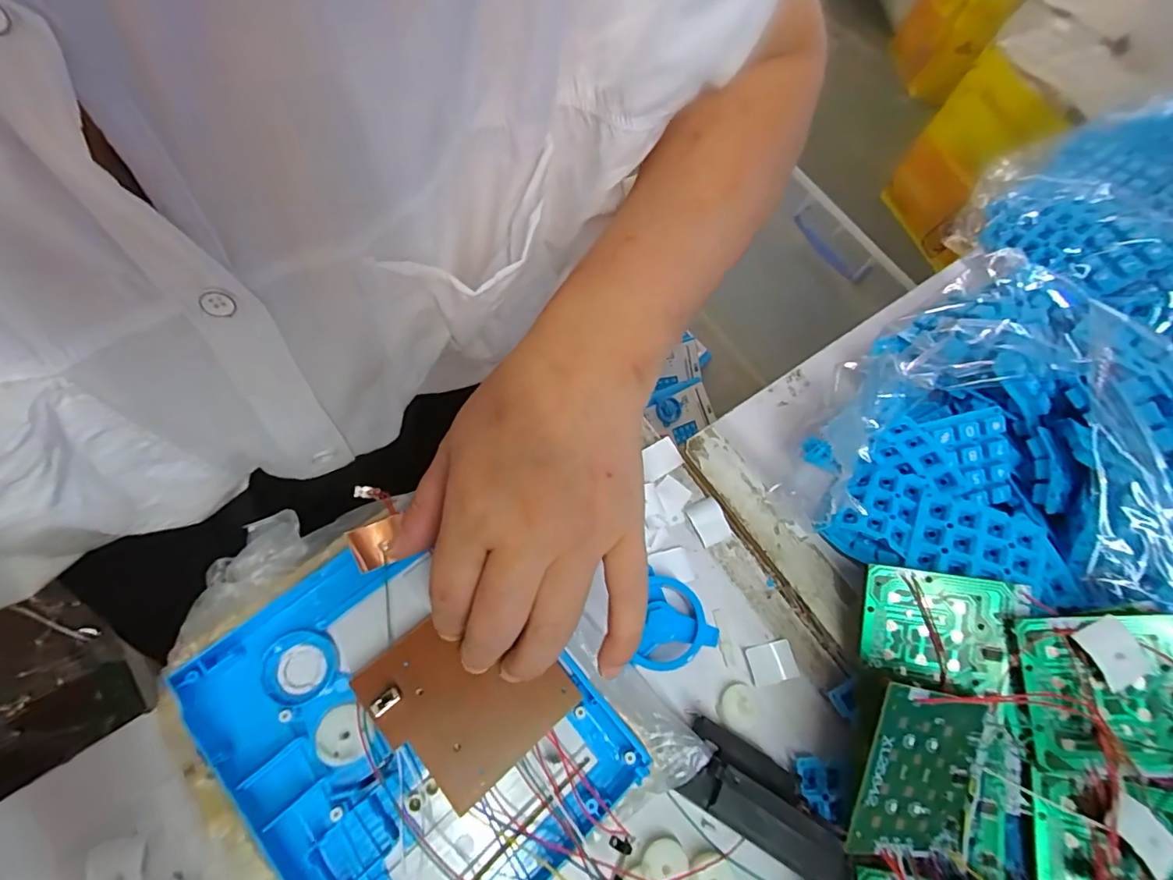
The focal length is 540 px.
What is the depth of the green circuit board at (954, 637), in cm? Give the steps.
Edge pixels: (865, 586), (1028, 610)
Physical size ≈ 8.3 cm
Size in the image = √((1028 - 865)² + (610 - 586)²) = 165 px
Depth = focal length × physical size / size in the image = 540 × 8.3 / 165 = 27.2 cm
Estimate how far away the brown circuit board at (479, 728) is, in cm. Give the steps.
Edge pixels: (439, 789), (564, 669)
Physical size ≈ 7.7 cm
Size in the image = √((564 - 439)² + (789 - 669)²) = 173 px
Depth = focal length × physical size / size in the image = 540 × 7.7 / 173 = 24.0 cm
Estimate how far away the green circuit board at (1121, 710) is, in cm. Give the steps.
Edge pixels: (1093, 616), (1093, 769)
Physical size ≈ 7.1 cm
Size in the image = 769 - 616 = 153 px
Depth = focal length × physical size / size in the image = 540 × 7.1 / 153 = 25.1 cm
